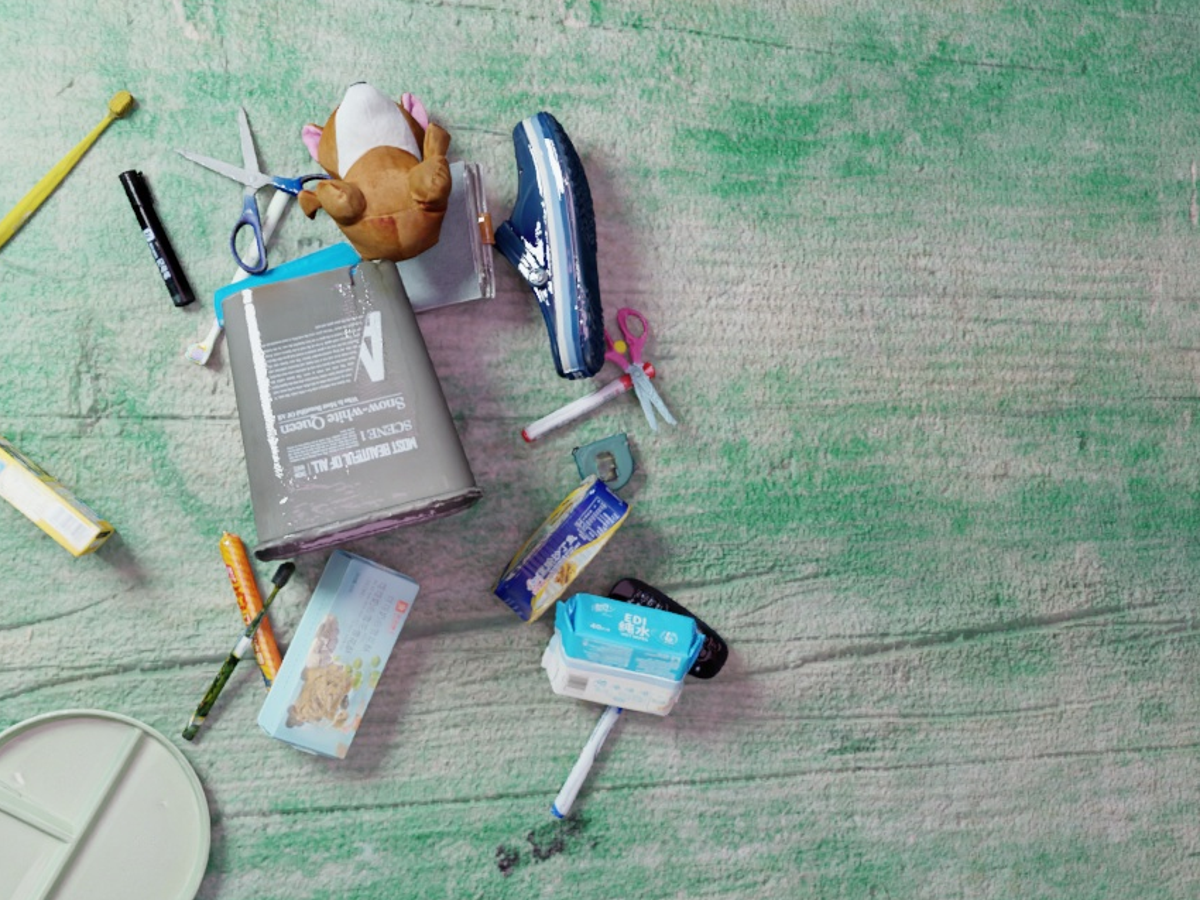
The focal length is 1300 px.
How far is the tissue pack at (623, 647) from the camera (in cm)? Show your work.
Opposite edges: (550, 638), (689, 671)
Actual size parallel to the image plane ≈ 13.3 cm
Size in the image = √((689 − 550)² + (671 − 638)²) = 143 px
Distance from the camera = focal length × actual size ÷ size in the image = 1300 × 13.3 ÷ 143 = 120.9 cm
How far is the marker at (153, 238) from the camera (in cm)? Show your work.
Opposite edges: (129, 170), (186, 306)
Actual size parallel to the image plane ≈ 13.5 cm
Size in the image = √((186 − 129)² + (306 − 170)²) = 147 px
Distance from the camera = focal length × actual size ÷ size in the image = 1300 × 13.5 ÷ 147 = 119.4 cm
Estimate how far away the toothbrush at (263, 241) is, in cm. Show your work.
Opposite edges: (285, 192), (194, 364)
Actual size parallel to the image plane ≈ 17.9 cm
Size in the image = √((285 − 194)² + (364 − 192)²) = 195 px
Distance from the camera = focal length × actual size ÷ size in the image = 1300 × 17.9 ÷ 195 = 119.3 cm
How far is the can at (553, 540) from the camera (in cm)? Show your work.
Opposite edges: (612, 490), (509, 607)
Actual size parallel to the image plane ≈ 14.6 cm
Size in the image = √((612 − 509)² + (607 − 490)²) = 156 px
Distance from the camera = focal length × actual size ÷ size in the image = 1300 × 14.6 ÷ 156 = 121.7 cm
